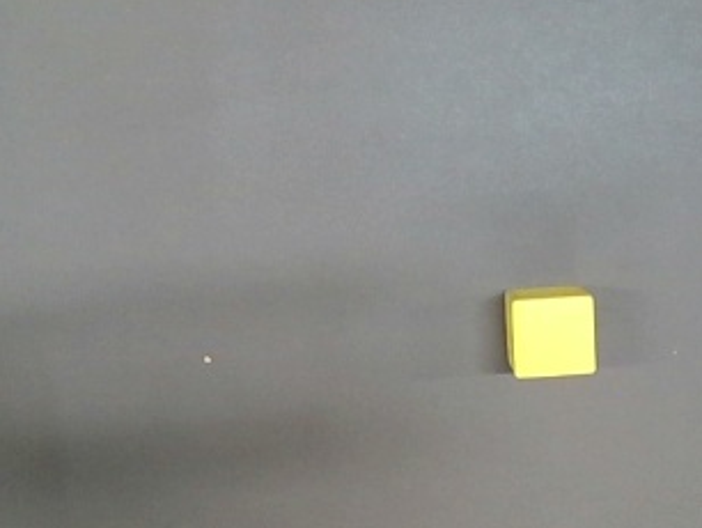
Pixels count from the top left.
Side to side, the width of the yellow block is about 52 millimeters.
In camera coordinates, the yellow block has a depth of 543 millimeters.
